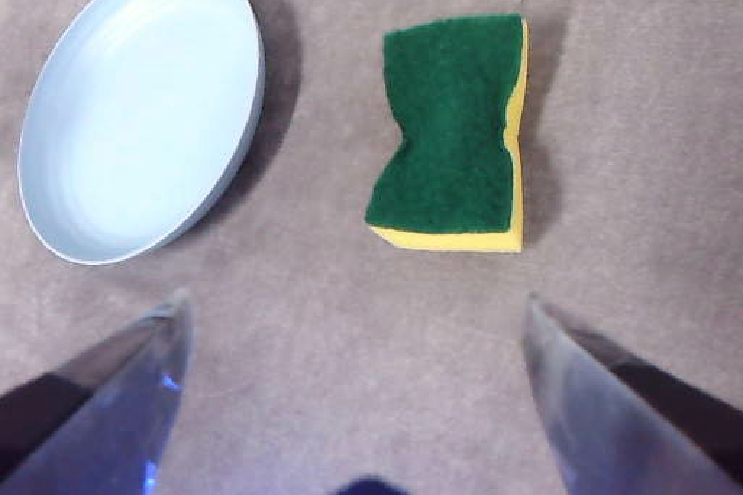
<question>How far forward, along the gripper's axis, is the sponge located at (x=449, y=188) from the tips of the jaws in centimeters? Number only.</question>
<answer>14.2</answer>
<question>what sideways move puts the gripper in line with the plate located at (x=142, y=112) in centimeters? Number only. Positive means right.</question>
<answer>-13.9</answer>
<question>What's the along-axis gap between the gripper tips and the plate located at (x=142, y=112) in centimeters? Number only.</question>
<answer>29.7</answer>
<question>Which way is the sponge located at (x=449, y=188), left or right of the gripper jaws?</question>
<answer>right</answer>
